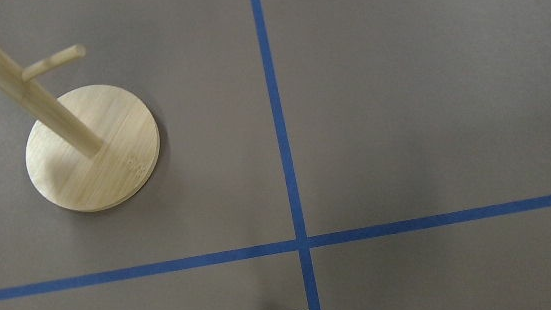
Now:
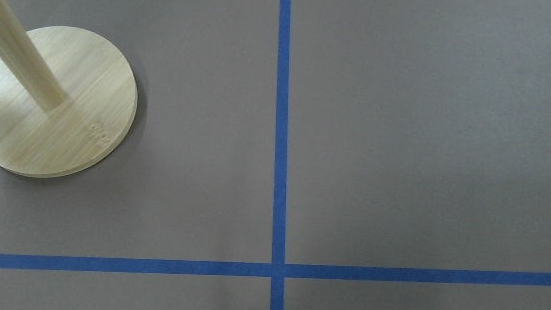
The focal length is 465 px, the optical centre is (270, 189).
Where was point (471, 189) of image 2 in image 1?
[452, 141]
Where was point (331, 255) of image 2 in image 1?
[343, 222]
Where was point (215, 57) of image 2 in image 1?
[213, 80]
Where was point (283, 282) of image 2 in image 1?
[309, 252]
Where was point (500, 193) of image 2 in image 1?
[478, 139]
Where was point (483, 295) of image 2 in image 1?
[478, 228]
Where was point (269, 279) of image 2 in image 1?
[297, 252]
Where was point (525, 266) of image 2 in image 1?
[510, 196]
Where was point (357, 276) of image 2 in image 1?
[368, 234]
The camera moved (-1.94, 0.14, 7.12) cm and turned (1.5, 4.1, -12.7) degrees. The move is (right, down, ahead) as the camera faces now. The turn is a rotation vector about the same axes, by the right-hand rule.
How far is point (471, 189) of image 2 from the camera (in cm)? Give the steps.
Match in image 1: (452, 141)
Lens distortion: small
Corrected for the turn = (452, 141) rotated by (-1.5, -4.1, 12.7) degrees = (419, 191)
Shift in x = 419 - 471 = -52 px
Pixels from centre = 419 - 270 = 149 px
Depth = (focal length * move right - pixels from centre * move ahead) / shift = (465 * (-1.94) - 149 * 7.12) / (-52) = (-902.1 - 1060.88) / (-52) = -1962.98 / (-52) = 37.7 cm
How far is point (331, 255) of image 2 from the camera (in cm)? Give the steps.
Match in image 1: (343, 222)
Lens distortion: small
Corrected for the turn = (343, 222) rotated by (-1.5, -4.1, 12.7) degrees = (299, 245)
Shift in x = 299 - 331 = -32 px
Pixels from centre = 299 - 270 = 29 px
Depth = (focal length * move right - pixels from centre * move ahead) / shift = (465 * (-1.94) - 29 * 7.12) / (-32) = (-902.1 - 206.48) / (-32) = -1108.58 / (-32) = 34.6 cm
